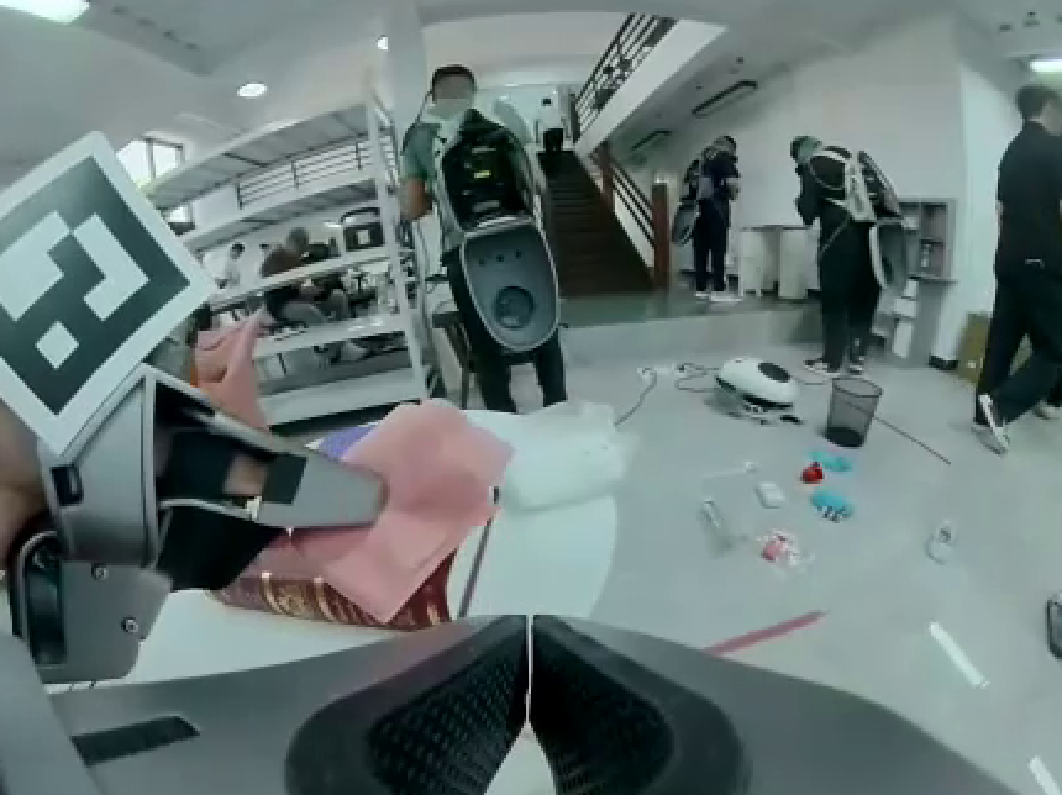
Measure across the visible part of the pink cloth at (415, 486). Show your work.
Actual size ≈ 11.1 cm
Edge pixels: (324, 578), (474, 428)
Size in the image = √((474 - 324)² + (578 - 428)²) = 212 px
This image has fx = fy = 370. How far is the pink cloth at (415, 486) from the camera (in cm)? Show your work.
Depth = focal length × actual size / size in the image = 370 × 11.1 / 212 = 19.4 cm
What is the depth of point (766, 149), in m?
3.014
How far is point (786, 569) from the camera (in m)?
0.945
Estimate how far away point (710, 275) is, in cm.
329.8
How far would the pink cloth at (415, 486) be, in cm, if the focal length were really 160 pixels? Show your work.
Depth = focal length × actual size / size in the image = 160 × 11.1 / 212 = 8.4 cm
